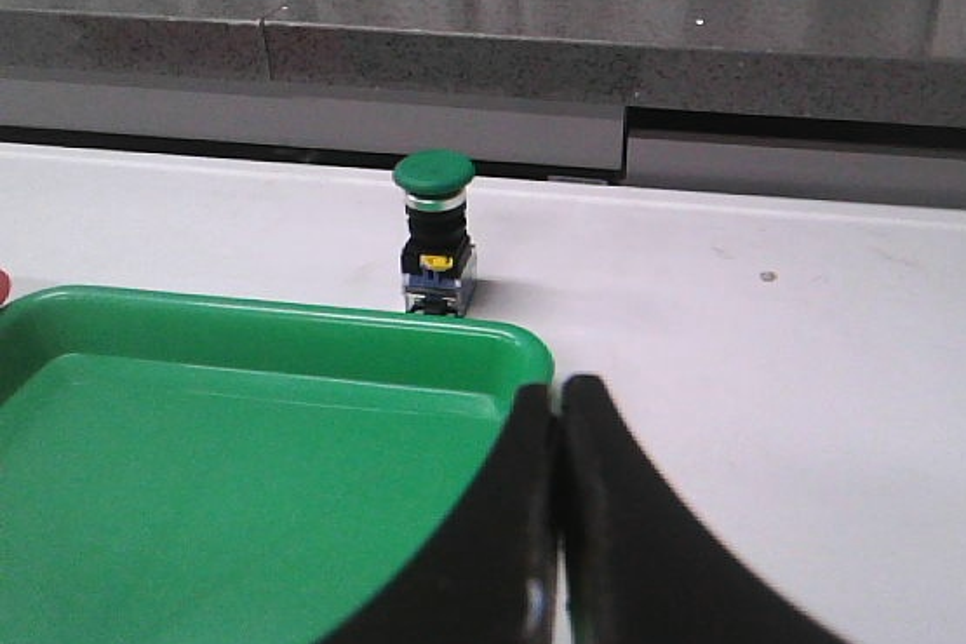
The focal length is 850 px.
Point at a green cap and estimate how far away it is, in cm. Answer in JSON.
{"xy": [430, 171], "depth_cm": 39.9}
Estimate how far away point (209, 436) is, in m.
0.353
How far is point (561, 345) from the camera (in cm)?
41.0
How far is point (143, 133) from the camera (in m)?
0.586
